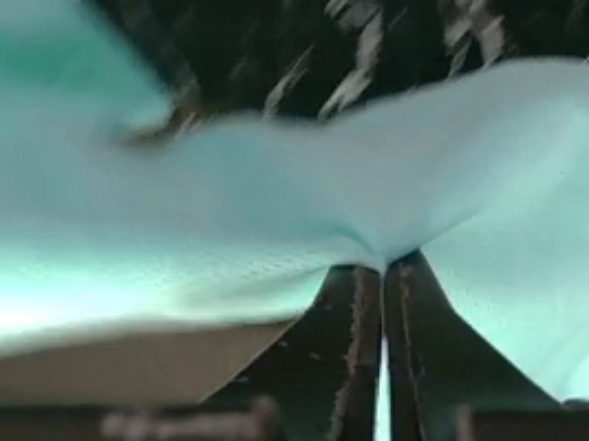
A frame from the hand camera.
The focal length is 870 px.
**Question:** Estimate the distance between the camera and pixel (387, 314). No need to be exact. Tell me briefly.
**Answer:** 112 millimetres, roughly.

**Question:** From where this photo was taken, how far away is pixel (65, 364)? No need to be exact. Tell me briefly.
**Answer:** Looks like 498 millimetres.

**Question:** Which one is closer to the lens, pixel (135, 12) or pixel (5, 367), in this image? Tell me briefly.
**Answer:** Pixel (135, 12).

